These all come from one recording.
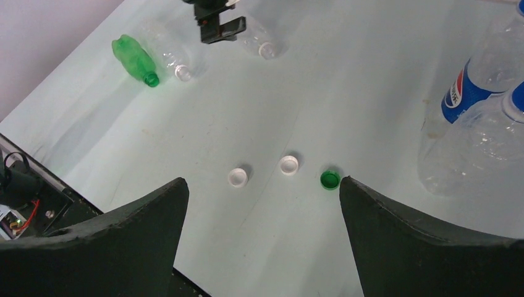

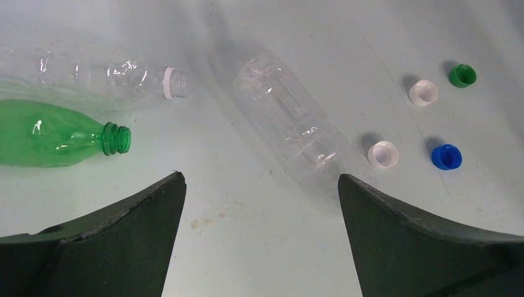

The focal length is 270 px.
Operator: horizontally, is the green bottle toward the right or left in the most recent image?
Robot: left
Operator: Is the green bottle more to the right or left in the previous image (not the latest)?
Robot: left
